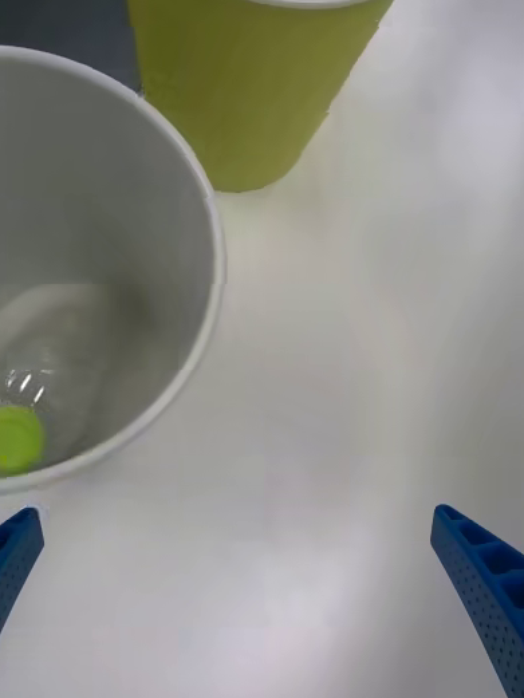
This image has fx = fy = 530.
Q1. Which is the closer of the two, the spot at 85,556 or the spot at 262,291?
A1. The spot at 85,556

Q2. The spot at 433,320 is how far from the camera?
A2. 51.8cm

Q3. Which is farther away in this picture, the spot at 454,444 or the spot at 396,685?
A3. The spot at 454,444

